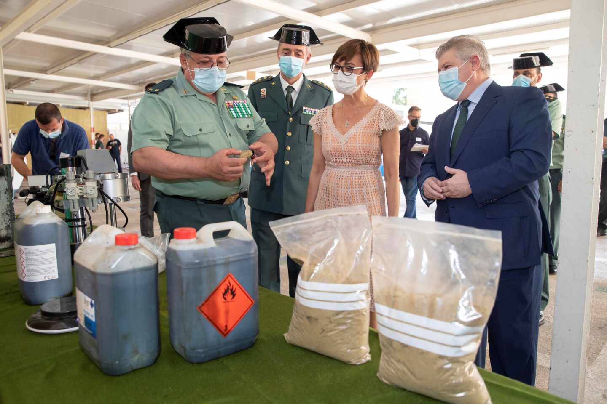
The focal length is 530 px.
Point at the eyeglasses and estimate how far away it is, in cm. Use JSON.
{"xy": [212, 63], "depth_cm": 186.8}
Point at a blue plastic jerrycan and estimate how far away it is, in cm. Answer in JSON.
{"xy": [212, 292], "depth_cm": 118.1}
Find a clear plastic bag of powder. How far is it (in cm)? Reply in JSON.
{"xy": [330, 281], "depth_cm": 120.1}
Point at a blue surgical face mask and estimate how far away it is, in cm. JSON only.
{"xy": [452, 82], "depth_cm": 182.0}
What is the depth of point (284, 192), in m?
2.478
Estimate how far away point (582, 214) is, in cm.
160.4
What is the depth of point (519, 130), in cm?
165.6
